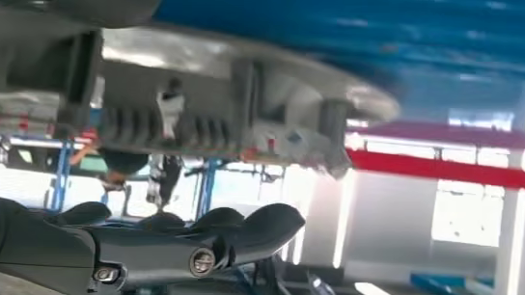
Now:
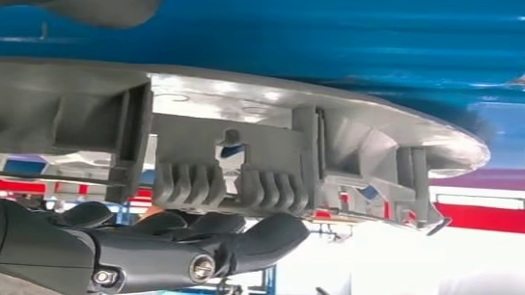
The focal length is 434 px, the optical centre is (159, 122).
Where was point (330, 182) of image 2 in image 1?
[259, 128]
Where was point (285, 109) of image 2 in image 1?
[225, 62]
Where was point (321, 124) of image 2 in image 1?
[257, 78]
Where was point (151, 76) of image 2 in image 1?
[106, 31]
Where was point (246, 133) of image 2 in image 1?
[187, 82]
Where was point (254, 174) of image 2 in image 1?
[191, 119]
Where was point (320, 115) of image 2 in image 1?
[257, 69]
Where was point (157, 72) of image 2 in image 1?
[112, 28]
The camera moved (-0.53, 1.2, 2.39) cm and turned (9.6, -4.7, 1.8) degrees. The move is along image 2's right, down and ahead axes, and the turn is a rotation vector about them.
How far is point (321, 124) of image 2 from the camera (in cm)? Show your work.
In image 1: (257, 78)
Lens distortion: small
Without the rotation = (257, 78) rotated by (-9.6, 4.7, -1.8) degrees = (295, 147)
Disparity in x = 295 − 321 = -26 px
Pixels from centre = 295 − 159 = 136 px
Depth = (focal length × move right − pixels from centre × move ahead) ÷ disparity = (434 × (-0.53) − 136 × 2.39) ÷ (-26) = (-230.02 − 325.04) ÷ (-26) = -555.06 ÷ (-26) = 21.3 cm
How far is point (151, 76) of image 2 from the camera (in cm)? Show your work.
In image 1: (106, 31)
Lens distortion: small
Without the rotation = (106, 31) rotated by (-9.6, 4.7, -1.8) degrees = (141, 106)
Disparity in y = 106 − 76 = 30 px
Pixels from centre = 106 − 122 = -16 px
Depth = (focal length × move down − pixels from centre × move ahead) ÷ disparity = (434 × 1.2 − (-16) × 2.39) ÷ 30 = (520.8 − (-38.24)) ÷ 30 = 559.04 ÷ 30 = 18.6 cm
